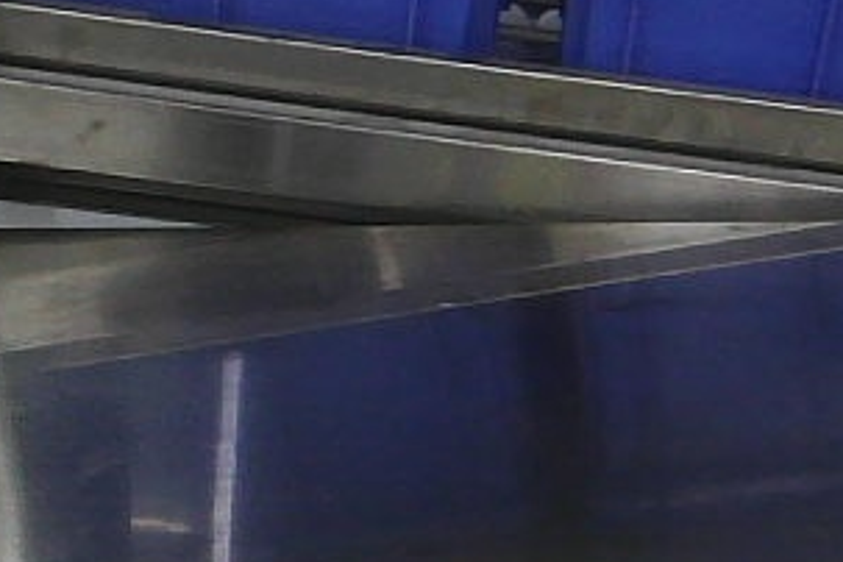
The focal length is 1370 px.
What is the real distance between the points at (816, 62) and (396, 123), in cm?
22.0
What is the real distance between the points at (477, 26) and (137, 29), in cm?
17.5
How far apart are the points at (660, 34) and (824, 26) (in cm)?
8.4
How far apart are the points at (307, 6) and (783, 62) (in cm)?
24.9
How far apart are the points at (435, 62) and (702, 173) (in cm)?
14.8
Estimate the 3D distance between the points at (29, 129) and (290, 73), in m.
0.128
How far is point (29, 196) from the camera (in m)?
0.746
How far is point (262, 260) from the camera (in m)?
0.680
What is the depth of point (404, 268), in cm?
68.1
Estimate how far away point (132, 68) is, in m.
0.689
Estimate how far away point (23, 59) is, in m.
0.682
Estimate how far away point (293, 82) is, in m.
0.689
